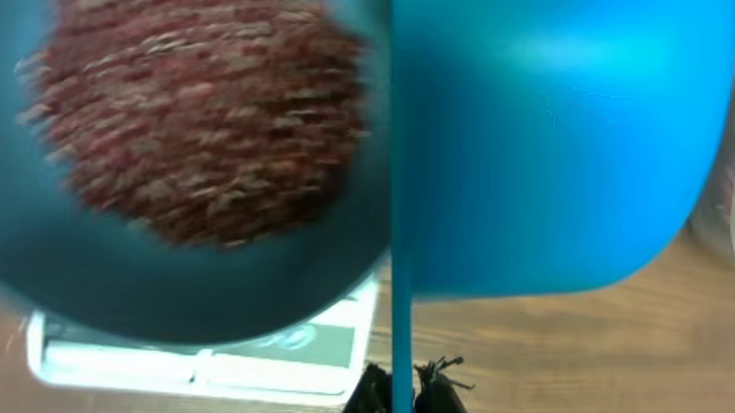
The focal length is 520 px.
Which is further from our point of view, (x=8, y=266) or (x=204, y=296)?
(x=204, y=296)

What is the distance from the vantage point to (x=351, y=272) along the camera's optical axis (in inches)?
6.66

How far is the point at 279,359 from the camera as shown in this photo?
257mm

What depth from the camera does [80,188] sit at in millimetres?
202

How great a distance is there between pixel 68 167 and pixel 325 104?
0.320ft

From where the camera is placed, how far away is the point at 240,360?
0.256m

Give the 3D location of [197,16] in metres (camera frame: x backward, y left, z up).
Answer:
(-0.197, 0.062, 0.070)

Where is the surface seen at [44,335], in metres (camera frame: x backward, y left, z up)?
(-0.248, 0.145, -0.058)

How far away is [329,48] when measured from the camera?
0.672ft

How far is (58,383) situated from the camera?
0.254m

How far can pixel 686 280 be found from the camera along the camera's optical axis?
285mm

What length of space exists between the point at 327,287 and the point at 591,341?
0.190 metres

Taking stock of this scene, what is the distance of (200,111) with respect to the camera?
0.199 m

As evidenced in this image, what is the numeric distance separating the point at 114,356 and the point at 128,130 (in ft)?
0.374

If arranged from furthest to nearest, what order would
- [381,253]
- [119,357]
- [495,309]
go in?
[495,309], [119,357], [381,253]

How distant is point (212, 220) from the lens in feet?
0.688

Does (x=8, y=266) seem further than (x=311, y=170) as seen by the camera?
No

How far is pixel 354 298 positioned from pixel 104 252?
10.8 cm

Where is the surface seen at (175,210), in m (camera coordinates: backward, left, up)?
(-0.207, 0.073, -0.002)

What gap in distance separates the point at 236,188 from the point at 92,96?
0.061 meters

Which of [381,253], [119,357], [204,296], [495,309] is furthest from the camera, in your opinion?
[495,309]

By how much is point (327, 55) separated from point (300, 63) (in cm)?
1.1

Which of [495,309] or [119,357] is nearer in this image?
[119,357]
